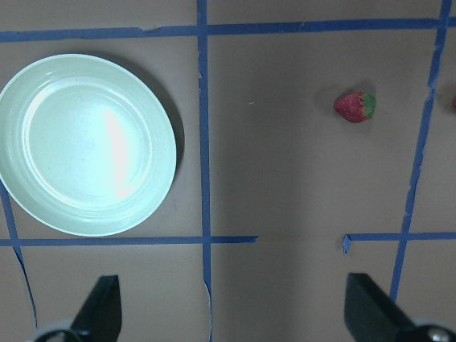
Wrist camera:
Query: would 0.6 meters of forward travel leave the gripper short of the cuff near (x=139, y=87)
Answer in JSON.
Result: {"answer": null}
